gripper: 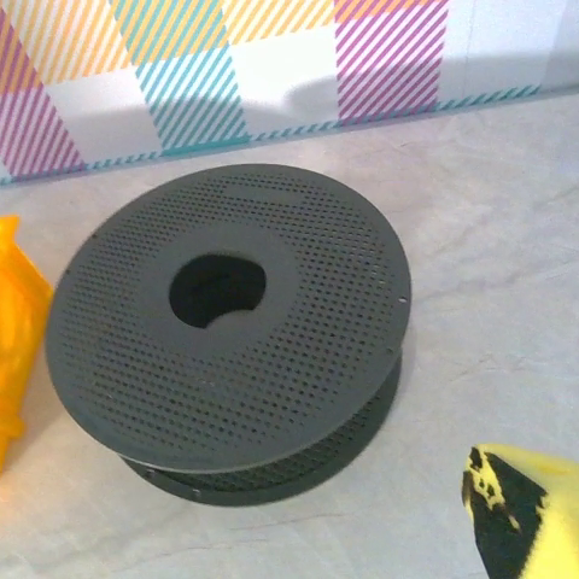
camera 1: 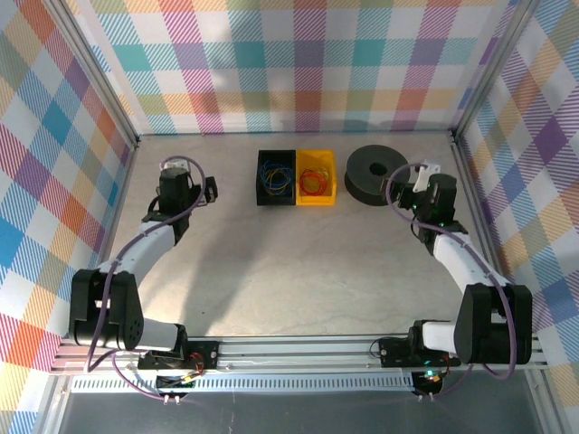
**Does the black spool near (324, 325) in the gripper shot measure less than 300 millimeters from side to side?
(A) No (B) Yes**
B

